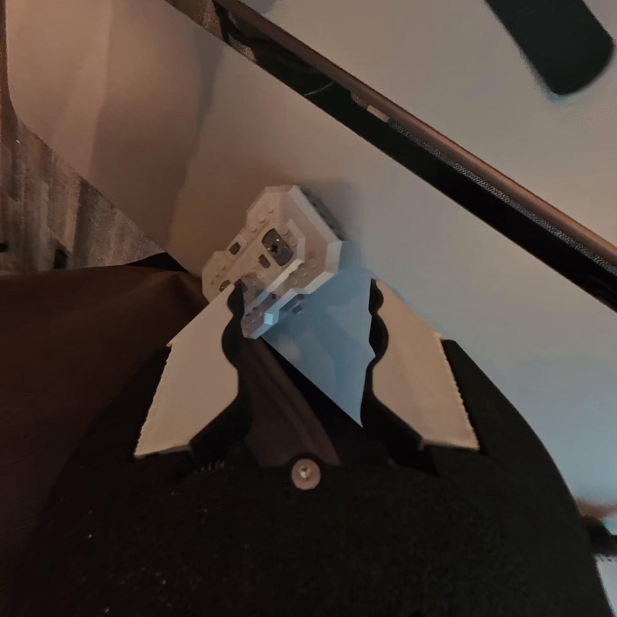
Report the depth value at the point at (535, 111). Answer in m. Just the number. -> 0.117
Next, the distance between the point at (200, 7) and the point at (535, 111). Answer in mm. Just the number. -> 205
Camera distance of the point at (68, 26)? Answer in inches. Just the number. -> 8.2
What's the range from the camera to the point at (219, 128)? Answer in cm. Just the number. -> 18.2
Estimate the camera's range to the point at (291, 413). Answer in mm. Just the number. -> 193
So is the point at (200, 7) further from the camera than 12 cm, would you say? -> yes
